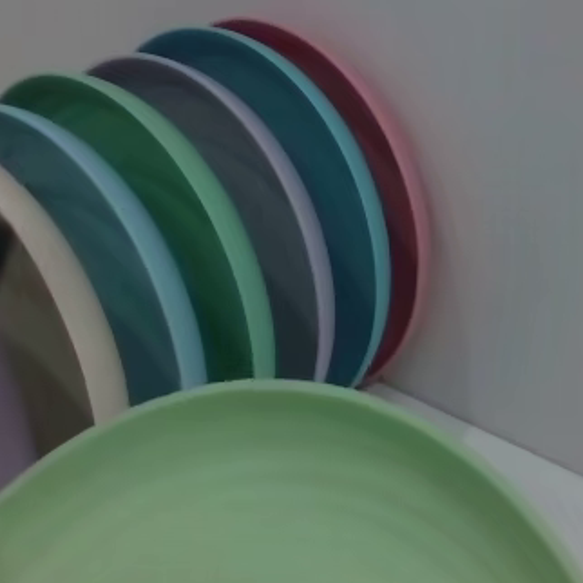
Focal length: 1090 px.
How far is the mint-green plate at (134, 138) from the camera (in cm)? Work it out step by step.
Physical span ≈ 13.9 cm
Edge pixels: (61, 75), (274, 361)
Apparent span = √((274 − 61)² + (361 − 75)²) = 357 px
Depth = focal length × physical span ÷ apparent span = 1090 × 13.9 ÷ 357 = 42.4 cm
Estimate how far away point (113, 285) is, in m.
0.39
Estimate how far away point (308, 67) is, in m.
0.48
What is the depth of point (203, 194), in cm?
39.8
